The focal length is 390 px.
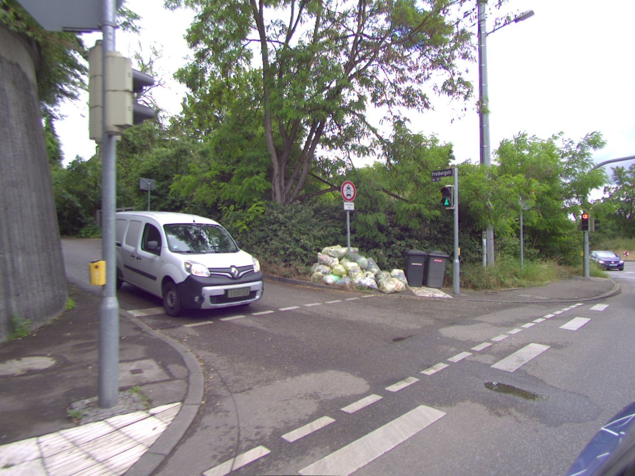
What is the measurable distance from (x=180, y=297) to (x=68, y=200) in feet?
70.2

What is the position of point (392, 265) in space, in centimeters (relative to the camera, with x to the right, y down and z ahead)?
(232, 82, 1234)

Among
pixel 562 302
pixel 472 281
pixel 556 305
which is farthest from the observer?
pixel 472 281

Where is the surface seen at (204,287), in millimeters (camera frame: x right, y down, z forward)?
(-1924, 819, 6643)

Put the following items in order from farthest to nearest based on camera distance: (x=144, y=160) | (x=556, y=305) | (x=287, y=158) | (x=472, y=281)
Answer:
(x=144, y=160) → (x=287, y=158) → (x=472, y=281) → (x=556, y=305)

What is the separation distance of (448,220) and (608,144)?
9.98m

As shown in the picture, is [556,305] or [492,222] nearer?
[556,305]

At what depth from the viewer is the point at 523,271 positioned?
48.2 ft

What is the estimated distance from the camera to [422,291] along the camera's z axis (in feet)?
35.0

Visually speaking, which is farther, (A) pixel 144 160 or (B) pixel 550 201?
(A) pixel 144 160

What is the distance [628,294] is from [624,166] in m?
55.7

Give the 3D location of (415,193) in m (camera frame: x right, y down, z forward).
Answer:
(3.00, -1.32, 12.28)

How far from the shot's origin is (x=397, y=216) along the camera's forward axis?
41.0ft

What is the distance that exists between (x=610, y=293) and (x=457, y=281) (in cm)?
491

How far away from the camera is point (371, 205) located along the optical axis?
12.5m

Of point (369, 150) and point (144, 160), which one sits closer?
point (369, 150)

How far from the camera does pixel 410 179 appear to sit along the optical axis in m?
12.1

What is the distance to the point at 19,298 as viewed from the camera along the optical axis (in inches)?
202

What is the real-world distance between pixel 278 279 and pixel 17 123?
7375 millimetres

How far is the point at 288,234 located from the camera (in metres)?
12.1

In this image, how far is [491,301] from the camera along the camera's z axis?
9715 millimetres

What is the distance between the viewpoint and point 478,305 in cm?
907

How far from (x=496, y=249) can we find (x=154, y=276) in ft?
44.6
